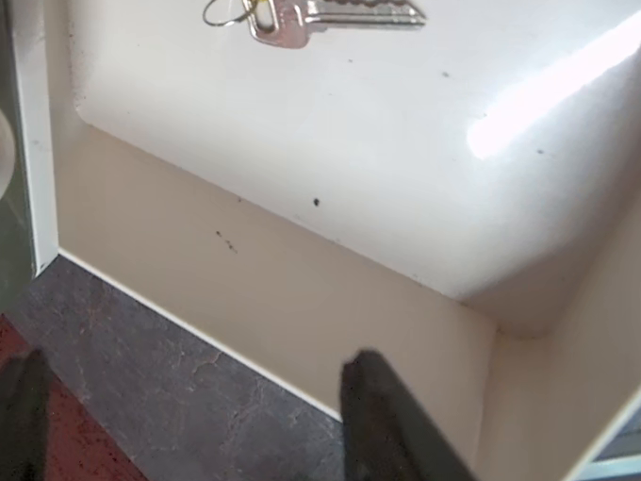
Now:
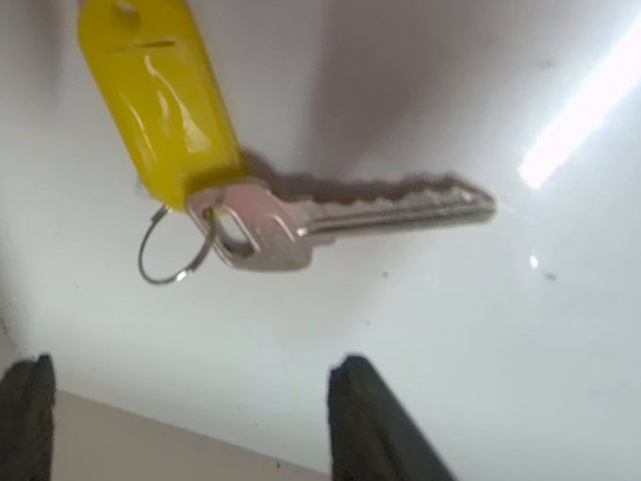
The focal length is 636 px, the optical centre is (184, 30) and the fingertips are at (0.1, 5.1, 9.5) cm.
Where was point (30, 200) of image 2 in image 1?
out of view
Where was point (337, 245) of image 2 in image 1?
[327, 33]
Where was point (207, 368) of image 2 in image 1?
[215, 117]
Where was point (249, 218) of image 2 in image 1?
[279, 6]
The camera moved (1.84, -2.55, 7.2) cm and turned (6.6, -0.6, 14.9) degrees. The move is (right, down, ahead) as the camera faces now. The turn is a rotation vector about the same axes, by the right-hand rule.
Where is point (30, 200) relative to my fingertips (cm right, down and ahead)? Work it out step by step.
Same point in image 1: out of view, so can't triangulate
Depth ≈ 14.8 cm
Right of the camera ≈ -3.6 cm
Down from the camera ≈ 3.7 cm
From the fingertips = (right, down, depth) − fingertips = (-3.6, 3.7, 14.8) − (0.1, 5.1, 9.5) = (-3.7, -1.4, 5.3) cm
Would the fingertips close on that exact spot? no
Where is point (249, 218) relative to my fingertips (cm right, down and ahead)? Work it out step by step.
Same point in image 1: (279, 6)
Lens distortion: small, but non-square pixels can throw off triangulation
Depth ≈ 12.1 cm
Right of the camera ≈ 1.2 cm
Down from the camera ≈ 3.3 cm
From the fingertips = (right, down, depth) − fingertips = (1.2, 3.3, 12.1) − (0.1, 5.1, 9.5) = (1.1, -1.8, 2.6) cm
Would the fingertips close on that exact spot? no
